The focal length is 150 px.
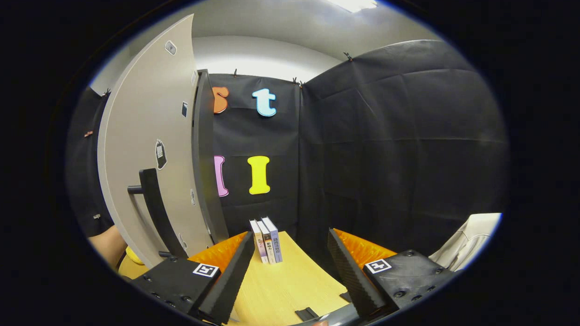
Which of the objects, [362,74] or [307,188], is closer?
[362,74]

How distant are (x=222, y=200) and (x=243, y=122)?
685 millimetres

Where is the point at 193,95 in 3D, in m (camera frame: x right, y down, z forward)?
(-0.304, -0.245, 0.358)

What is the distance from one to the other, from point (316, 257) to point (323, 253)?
0.456 ft

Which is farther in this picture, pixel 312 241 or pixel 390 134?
pixel 312 241

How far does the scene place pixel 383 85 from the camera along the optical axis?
0.541 m

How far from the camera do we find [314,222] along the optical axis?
1126mm

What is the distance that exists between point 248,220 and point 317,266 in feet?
2.343

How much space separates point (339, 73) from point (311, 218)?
4.203ft

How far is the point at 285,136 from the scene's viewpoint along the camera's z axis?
1.246 metres

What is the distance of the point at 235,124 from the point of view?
103.1 centimetres

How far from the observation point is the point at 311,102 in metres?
1.164

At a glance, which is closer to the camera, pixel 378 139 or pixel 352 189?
pixel 378 139

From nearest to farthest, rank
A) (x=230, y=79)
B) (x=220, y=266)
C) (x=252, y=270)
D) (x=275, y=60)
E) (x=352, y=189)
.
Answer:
1. (x=220, y=266)
2. (x=252, y=270)
3. (x=352, y=189)
4. (x=230, y=79)
5. (x=275, y=60)

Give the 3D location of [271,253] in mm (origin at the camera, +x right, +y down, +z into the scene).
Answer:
(-91, 499, 604)

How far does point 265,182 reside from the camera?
1.160 metres

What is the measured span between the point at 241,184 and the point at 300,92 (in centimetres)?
109.8

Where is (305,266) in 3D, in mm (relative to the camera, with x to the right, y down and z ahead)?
(80, 576, 570)

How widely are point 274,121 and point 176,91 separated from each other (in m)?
1.005

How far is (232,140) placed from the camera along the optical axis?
40.46 inches

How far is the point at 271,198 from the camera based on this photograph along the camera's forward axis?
118.7 centimetres

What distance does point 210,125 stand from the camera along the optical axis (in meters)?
0.587

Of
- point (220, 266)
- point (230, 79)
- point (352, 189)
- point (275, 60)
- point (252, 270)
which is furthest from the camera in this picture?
point (275, 60)
